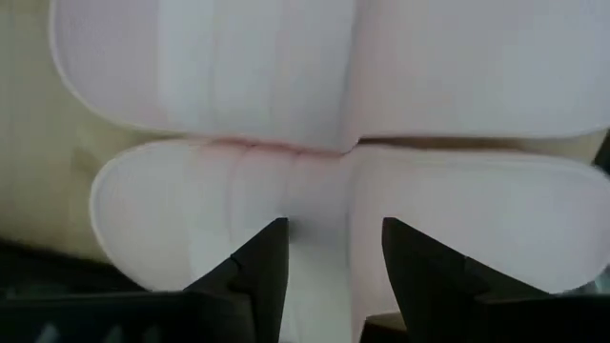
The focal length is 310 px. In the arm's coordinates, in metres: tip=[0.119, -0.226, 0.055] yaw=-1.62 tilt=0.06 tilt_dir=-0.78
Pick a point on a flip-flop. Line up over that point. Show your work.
Flip-flop: pixel (187, 194)
Going straight down, the gripper lands at: (326, 193)
Gap right in the picture: about -0.066 m
Gap up in the picture: about -0.002 m
Picture right, in the arm's axes = (cos(yaw), sin(yaw)) = (cos(-1.62), sin(-1.62)) = (-0.049, -0.999)
Picture up, in the arm's axes = (-sin(yaw), cos(yaw)) = (0.999, -0.049)
Move = gap right * picture right + gap up * picture up = -0.066 * (-0.049, -0.999) + (-0.002) * (0.999, -0.049) = (0.001, 0.066) m
Goal = tip + move = (0.119, -0.226) + (0.001, 0.066) = (0.120, -0.160) m
Distance to move = sqrt(0.001^2 + 0.066^2) = 0.066 m
Lined up before the move (within 0.02 m)? 0.066 >= 0.02, so no
